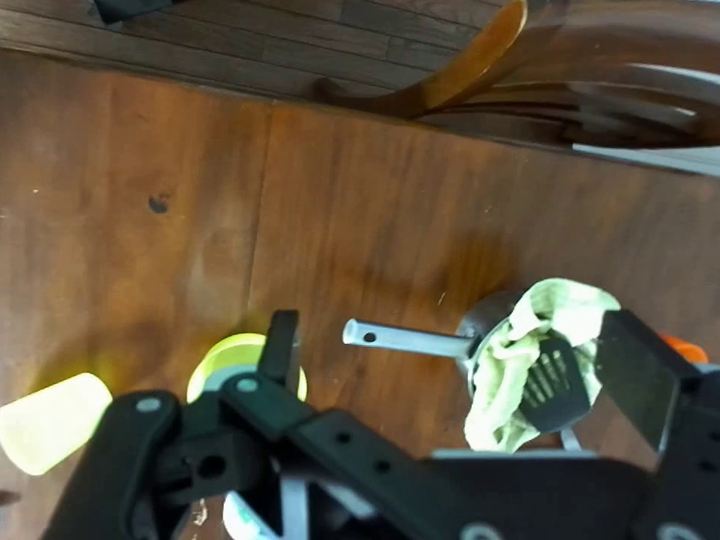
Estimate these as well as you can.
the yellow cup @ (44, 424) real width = 7.1 cm.
